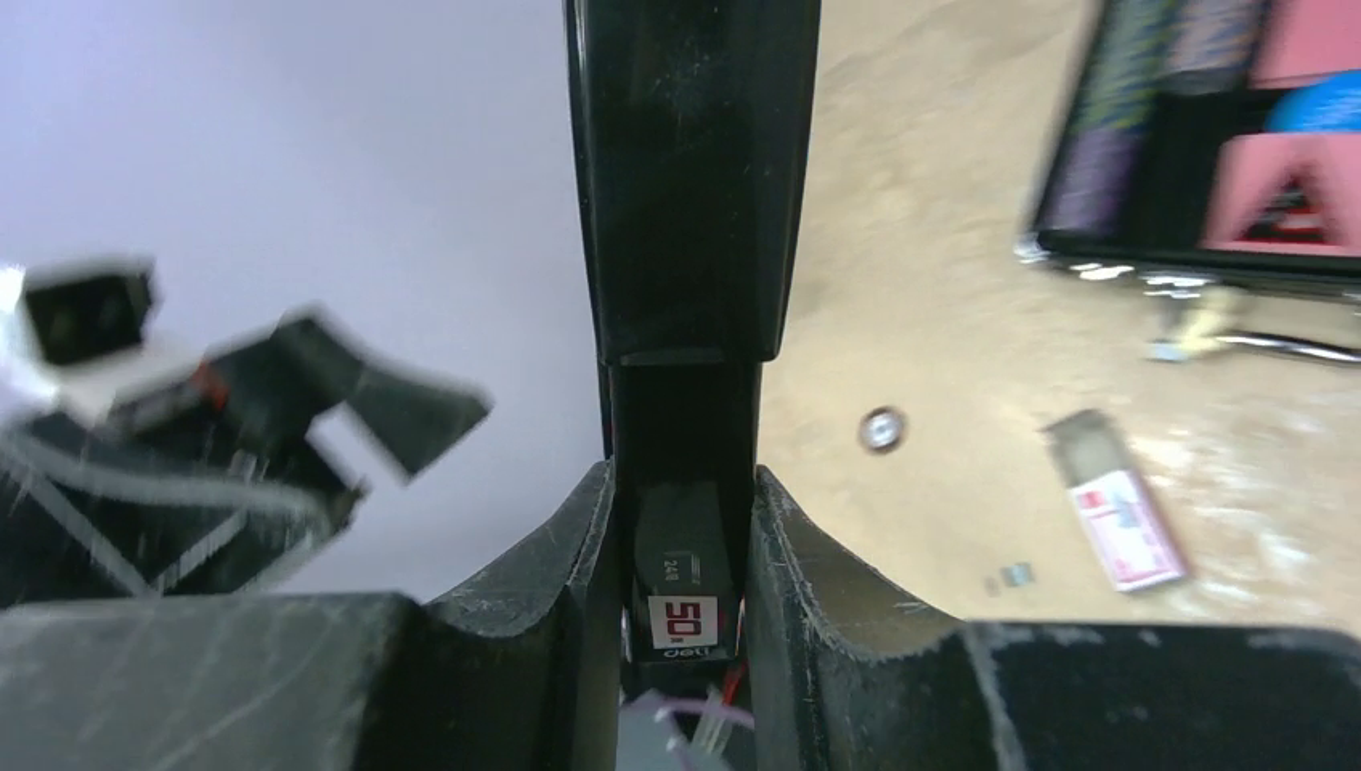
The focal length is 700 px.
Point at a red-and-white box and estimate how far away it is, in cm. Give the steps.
Location: (1122, 522)
Edge pixels: (1100, 478), (1154, 585)
Size in pixels = sqrt((1154 - 1100)**2 + (585 - 478)**2) = 120 px
Actual size ~ 6.9 cm
Distance = focal length * actual size / size in pixels = 700 * 6.9 / 120 = 40.2 cm
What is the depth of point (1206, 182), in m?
0.421
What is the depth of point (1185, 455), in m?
0.420
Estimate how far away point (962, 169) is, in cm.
57.6
